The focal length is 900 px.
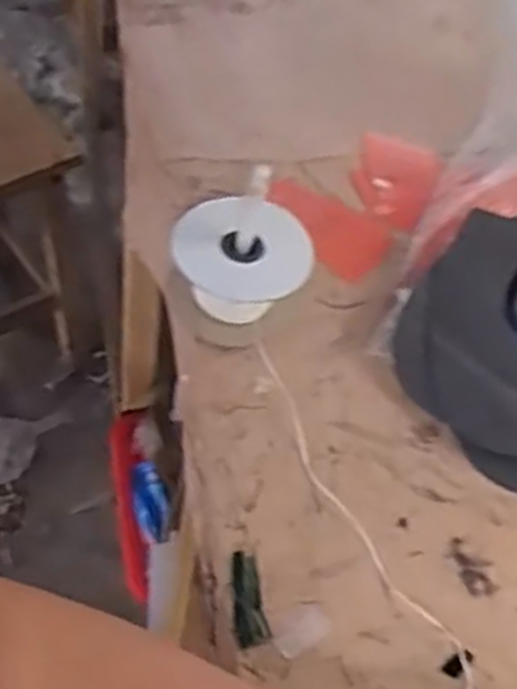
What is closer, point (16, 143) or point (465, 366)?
point (465, 366)

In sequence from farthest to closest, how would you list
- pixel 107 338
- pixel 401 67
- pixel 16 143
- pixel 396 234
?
1. pixel 107 338
2. pixel 16 143
3. pixel 401 67
4. pixel 396 234

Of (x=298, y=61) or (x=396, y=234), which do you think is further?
(x=298, y=61)

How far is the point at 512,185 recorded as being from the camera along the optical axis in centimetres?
68.4

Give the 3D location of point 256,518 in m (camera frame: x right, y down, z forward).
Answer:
(-0.001, 0.103, 0.526)

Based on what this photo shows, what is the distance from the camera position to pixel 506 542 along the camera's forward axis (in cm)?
53.5

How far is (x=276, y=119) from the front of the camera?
2.439 ft

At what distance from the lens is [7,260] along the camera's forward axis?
1.56 meters

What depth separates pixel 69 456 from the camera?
53.30 inches

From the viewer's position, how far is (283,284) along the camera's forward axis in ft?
1.90

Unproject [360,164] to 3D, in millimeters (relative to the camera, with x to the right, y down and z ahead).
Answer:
(81, -144, 740)

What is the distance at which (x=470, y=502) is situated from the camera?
0.55 meters

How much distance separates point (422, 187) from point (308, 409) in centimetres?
23.6

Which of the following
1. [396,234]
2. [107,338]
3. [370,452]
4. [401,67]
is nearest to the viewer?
[370,452]

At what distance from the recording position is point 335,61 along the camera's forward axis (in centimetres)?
79.6

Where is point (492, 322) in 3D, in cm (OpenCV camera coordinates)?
(14.7, -1.4, 58.3)

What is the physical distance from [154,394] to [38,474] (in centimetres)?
34.2

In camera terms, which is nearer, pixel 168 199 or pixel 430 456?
pixel 430 456

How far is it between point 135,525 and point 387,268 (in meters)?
0.56

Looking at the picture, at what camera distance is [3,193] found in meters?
1.15

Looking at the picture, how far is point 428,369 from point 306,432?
0.296ft

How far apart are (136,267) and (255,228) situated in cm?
42.7

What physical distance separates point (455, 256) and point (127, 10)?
40.3 centimetres
